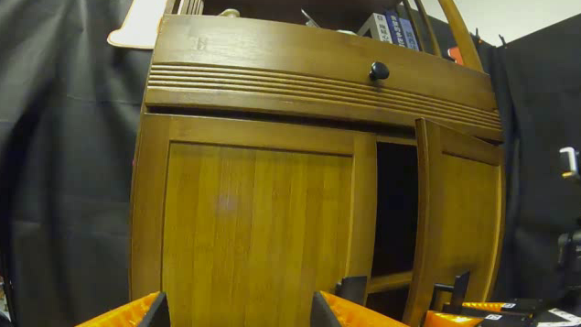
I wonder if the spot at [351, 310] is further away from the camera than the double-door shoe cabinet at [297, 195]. no
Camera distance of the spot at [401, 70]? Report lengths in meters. around 0.362 m
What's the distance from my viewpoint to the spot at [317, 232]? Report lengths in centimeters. around 29.4 cm
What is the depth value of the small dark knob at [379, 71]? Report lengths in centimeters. around 32.6 cm
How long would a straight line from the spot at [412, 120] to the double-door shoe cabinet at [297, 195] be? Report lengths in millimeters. around 184 mm
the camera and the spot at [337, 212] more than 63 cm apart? no
